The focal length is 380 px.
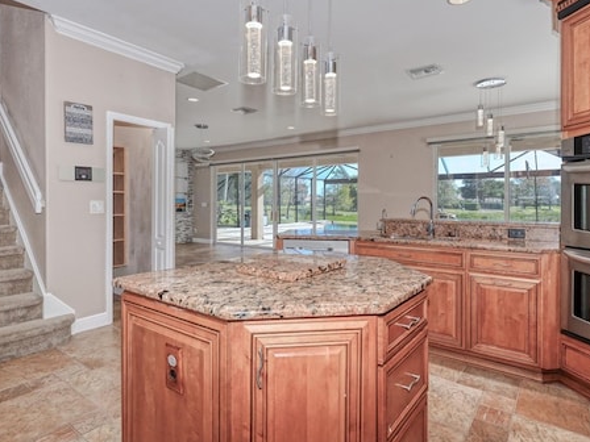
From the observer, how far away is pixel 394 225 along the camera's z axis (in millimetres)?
3790

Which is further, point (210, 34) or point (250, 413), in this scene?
point (210, 34)

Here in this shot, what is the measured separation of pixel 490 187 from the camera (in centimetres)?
612

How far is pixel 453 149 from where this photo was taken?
6.39m

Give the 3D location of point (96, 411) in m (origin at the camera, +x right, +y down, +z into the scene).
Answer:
(-1.13, 1.08, 2.18)

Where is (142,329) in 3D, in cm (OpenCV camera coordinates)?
(-56, 40, 141)

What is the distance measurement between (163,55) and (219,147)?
20.0 ft

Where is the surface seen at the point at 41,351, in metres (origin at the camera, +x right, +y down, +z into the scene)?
(-1.97, 1.01, 2.97)

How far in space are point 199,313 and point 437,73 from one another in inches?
156

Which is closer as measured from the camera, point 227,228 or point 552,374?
point 552,374

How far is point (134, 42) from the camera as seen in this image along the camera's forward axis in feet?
11.0

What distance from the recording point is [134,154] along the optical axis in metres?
5.08

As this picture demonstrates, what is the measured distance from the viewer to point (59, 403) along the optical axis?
2.25 metres

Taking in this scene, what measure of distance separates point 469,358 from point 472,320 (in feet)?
1.00

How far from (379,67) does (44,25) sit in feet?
10.2

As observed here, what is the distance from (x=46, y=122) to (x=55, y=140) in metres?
0.15

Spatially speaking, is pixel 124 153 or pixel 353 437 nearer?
pixel 353 437

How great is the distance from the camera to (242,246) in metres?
9.63

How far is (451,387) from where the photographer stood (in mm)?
2532

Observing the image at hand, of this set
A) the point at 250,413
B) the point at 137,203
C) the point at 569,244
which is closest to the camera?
the point at 250,413

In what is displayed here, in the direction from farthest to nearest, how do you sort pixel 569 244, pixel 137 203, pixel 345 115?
pixel 345 115
pixel 137 203
pixel 569 244

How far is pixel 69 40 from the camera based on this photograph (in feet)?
10.2

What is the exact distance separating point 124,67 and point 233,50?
3.43 feet
